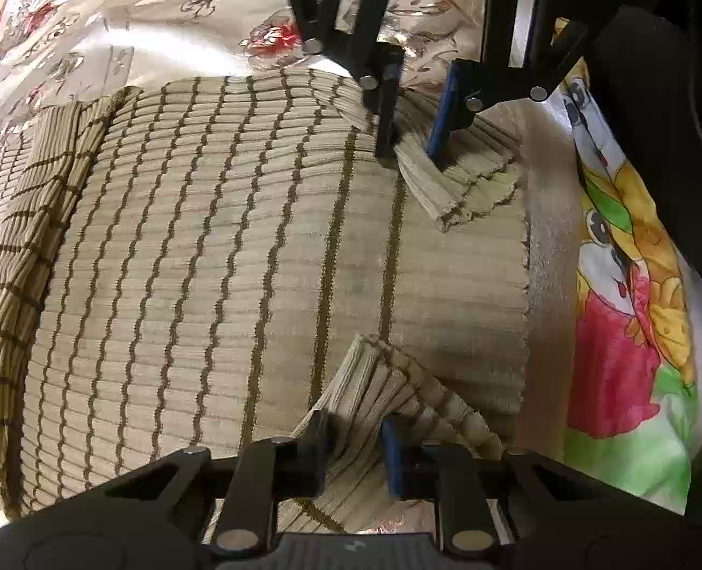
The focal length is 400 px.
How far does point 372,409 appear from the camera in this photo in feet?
0.48

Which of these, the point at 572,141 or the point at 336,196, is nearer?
the point at 336,196

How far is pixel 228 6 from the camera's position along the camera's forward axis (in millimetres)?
309

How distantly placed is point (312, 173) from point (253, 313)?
7.7cm

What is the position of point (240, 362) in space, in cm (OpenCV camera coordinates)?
(-5.0, 3.4, 17.3)

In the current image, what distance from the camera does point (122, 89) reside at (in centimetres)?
27.6

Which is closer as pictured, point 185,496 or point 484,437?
point 185,496

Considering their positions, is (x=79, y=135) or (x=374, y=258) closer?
(x=374, y=258)

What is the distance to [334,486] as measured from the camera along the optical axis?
14.1 cm

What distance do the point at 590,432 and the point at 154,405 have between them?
228 millimetres

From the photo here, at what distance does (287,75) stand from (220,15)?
14.8cm

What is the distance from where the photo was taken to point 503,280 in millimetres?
176

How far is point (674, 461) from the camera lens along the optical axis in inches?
5.38

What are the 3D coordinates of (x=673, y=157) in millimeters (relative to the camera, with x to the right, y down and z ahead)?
(180, -79, 164)

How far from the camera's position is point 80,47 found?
349 millimetres

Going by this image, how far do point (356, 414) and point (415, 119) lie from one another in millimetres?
151

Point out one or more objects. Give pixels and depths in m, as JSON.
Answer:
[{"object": "bright cartoon-print cloth", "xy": [626, 300], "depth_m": 0.201}, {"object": "cream floral satin bedspread", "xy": [148, 27], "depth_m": 0.314}]

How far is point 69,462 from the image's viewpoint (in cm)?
18.0
